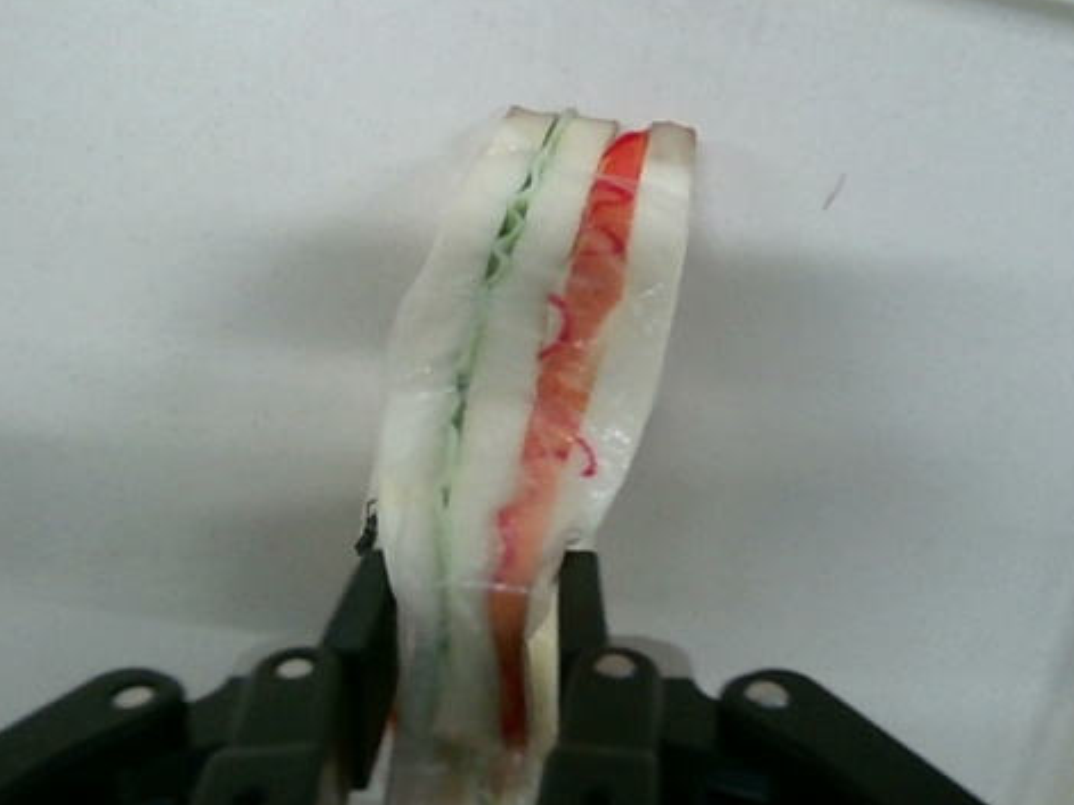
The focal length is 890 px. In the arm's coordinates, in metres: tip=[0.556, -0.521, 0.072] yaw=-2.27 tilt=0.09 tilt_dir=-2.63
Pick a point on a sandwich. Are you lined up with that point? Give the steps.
Sandwich: pixel (532, 416)
Where the gripper would land: (483, 596)
Error right in the picture ~ 0.009 m
Error up in the picture ~ 0.038 m
Picture right, in the arm's axes = (cos(yaw), sin(yaw)) = (cos(-2.27), sin(-2.27)) = (-0.644, -0.765)
Picture up, in the arm's axes = (-sin(yaw), cos(yaw)) = (0.765, -0.644)
Move = error right * picture right + error up * picture up = 0.009 * (-0.644, -0.765) + 0.038 * (0.765, -0.644) = (0.023, -0.031) m
Target = tip + move = (0.556, -0.521) + (0.023, -0.031) = (0.579, -0.552) m
Length of the move = sqrt(0.023**2 + (-0.031)**2) = 0.039 m
Lined up (within 0.02 m)? 0.039 >= 0.02, so no
